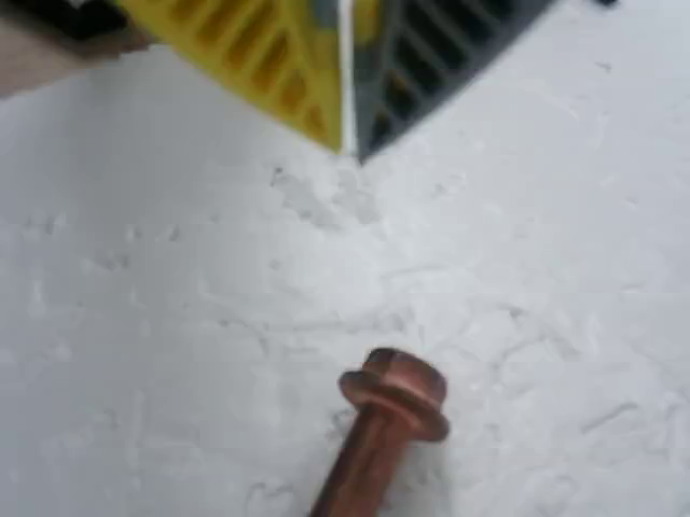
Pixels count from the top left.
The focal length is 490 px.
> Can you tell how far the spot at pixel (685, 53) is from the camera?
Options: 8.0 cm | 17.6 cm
17.6 cm
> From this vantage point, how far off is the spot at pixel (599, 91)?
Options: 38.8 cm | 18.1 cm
18.1 cm
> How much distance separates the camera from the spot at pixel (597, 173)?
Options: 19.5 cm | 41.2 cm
19.5 cm
